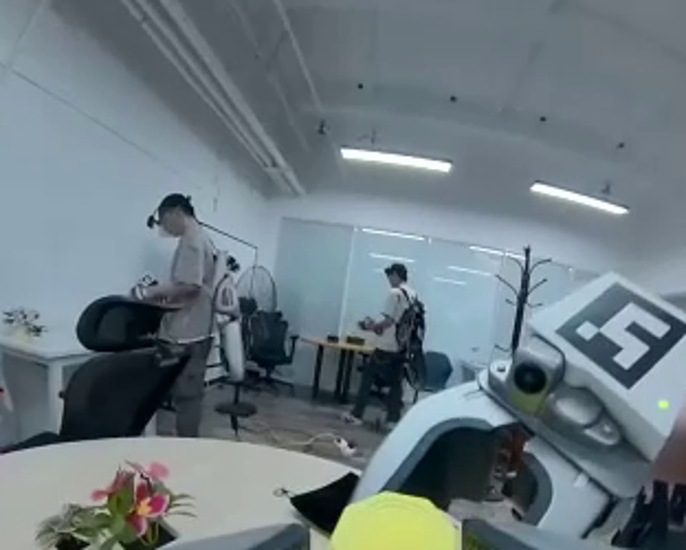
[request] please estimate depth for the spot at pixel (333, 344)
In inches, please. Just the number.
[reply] 157
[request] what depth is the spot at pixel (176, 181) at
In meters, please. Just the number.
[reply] 3.05
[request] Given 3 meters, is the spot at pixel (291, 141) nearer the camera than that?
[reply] no
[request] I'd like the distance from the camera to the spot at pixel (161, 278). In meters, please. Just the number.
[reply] 2.95
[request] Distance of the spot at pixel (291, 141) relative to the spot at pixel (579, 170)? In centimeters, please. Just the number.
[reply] 393
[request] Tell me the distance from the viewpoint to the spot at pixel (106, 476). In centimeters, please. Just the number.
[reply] 47
